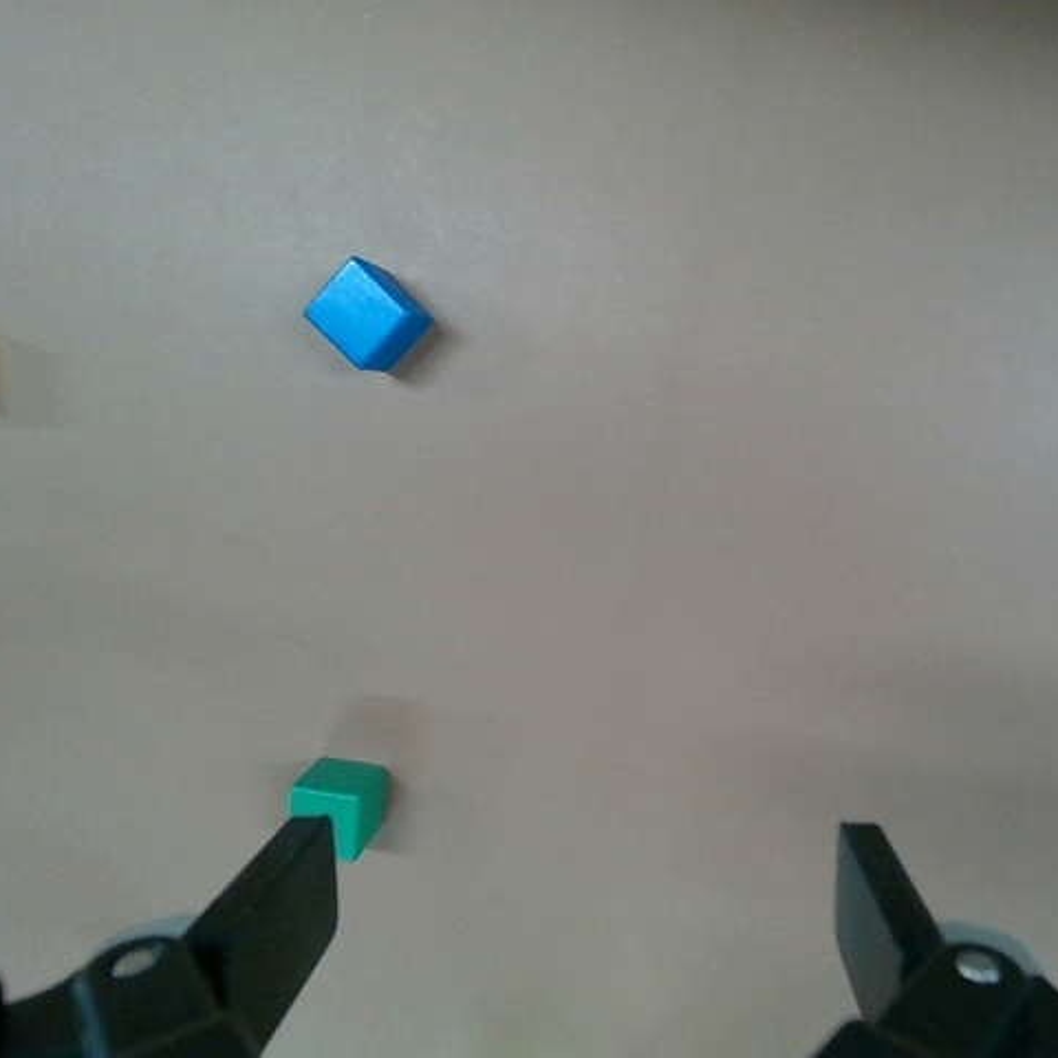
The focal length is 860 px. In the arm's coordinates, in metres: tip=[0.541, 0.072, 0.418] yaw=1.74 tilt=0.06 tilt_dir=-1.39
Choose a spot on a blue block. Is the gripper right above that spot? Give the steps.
Blue block: pixel (369, 318)
Where the gripper would land: (665, 547)
Offset right in the picture ~ -0.178 m
Offset up in the picture ~ 0.150 m
Picture right, in the arm's axes = (cos(yaw), sin(yaw)) = (cos(1.74), sin(1.74)) = (-0.168, 0.986)
Picture up, in the arm's axes = (-sin(yaw), cos(yaw)) = (-0.986, -0.168)
Move = offset right * picture right + offset up * picture up = -0.178 * (-0.168, 0.986) + 0.150 * (-0.986, -0.168) = (-0.118, -0.201) m
Goal = tip + move = (0.541, 0.072) + (-0.118, -0.201) = (0.423, -0.129) m
Distance to move = sqrt((-0.118)**2 + (-0.201)**2) = 0.233 m
Lined up (within 0.02 m)? 0.233 >= 0.02, so no
